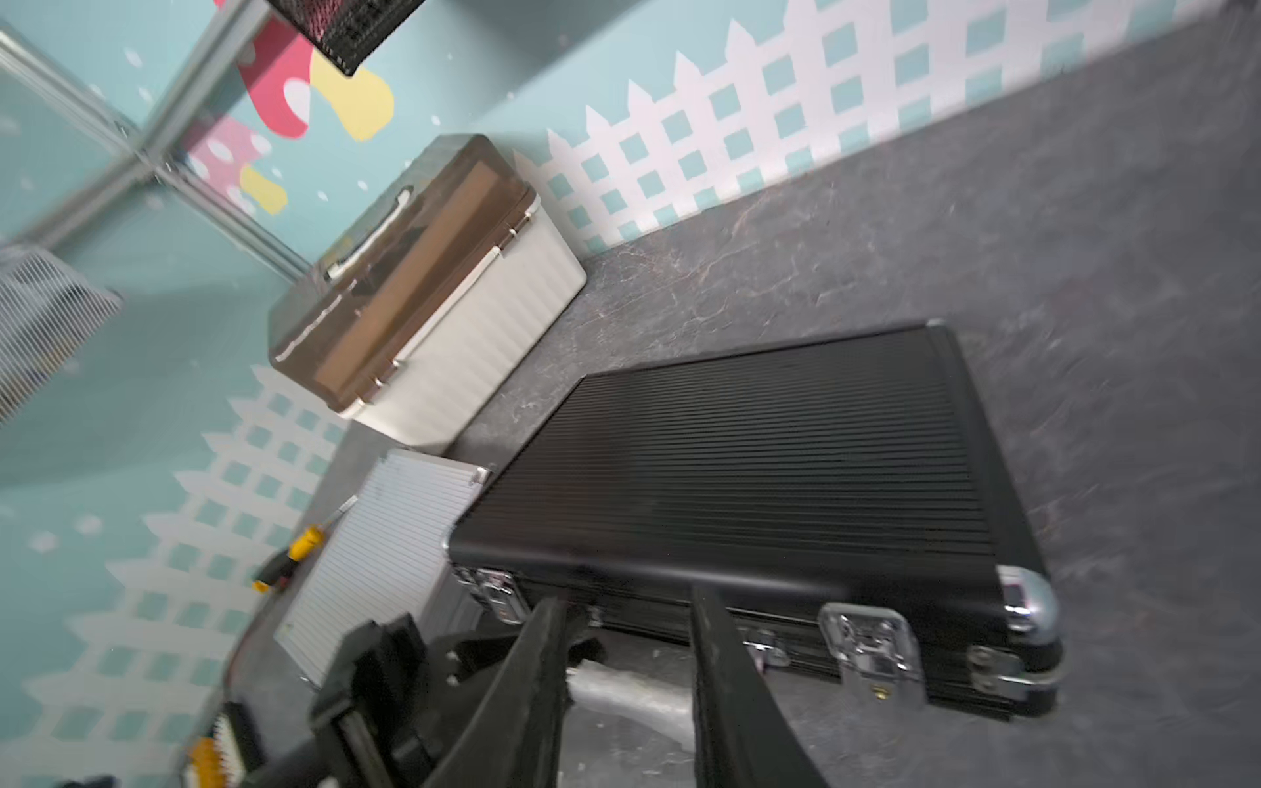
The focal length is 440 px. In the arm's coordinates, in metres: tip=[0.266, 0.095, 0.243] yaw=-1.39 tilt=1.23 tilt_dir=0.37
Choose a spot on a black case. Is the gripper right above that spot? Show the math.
Black case: pixel (795, 474)
Where the gripper would land: (820, 737)
Offset right in the image ≈ 0.032 m (measured parallel to the ground, though from here the point appears left of the landing spot)
Offset up in the image ≈ 0.095 m
Image right, in the arm's axes = (cos(yaw), sin(yaw)) = (cos(-1.39), sin(-1.39)) = (0.180, -0.984)
Image up, in the arm's axes = (-sin(yaw), cos(yaw)) = (0.984, 0.180)
Move = offset right · image right + offset up · image up = 0.032 · (0.180, -0.984) + 0.095 · (0.984, 0.180) = (0.099, -0.014) m
Goal = tip + move = (0.266, 0.095) + (0.099, -0.014) = (0.365, 0.081) m
Length of the move = √(0.099² + (-0.014)²) = 0.100 m
Lined up (within 0.02 m)? 0.100 ≥ 0.02, so no
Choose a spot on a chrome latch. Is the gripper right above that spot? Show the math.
Chrome latch: pixel (869, 635)
Where the gripper would land: (820, 737)
Offset right in the image ≈ 0.044 m
Offset up in the image ≈ 0.017 m
Image right, in the arm's axes = (cos(yaw), sin(yaw)) = (cos(-1.39), sin(-1.39)) = (0.180, -0.984)
Image up, in the arm's axes = (-sin(yaw), cos(yaw)) = (0.984, 0.180)
Move = offset right · image right + offset up · image up = 0.044 · (0.180, -0.984) + 0.017 · (0.984, 0.180) = (0.025, -0.040) m
Goal = tip + move = (0.266, 0.095) + (0.025, -0.040) = (0.291, 0.055) m
Length of the move = √(0.025² + (-0.040)²) = 0.047 m
Lined up (within 0.02 m)? 0.047 ≥ 0.02, so no
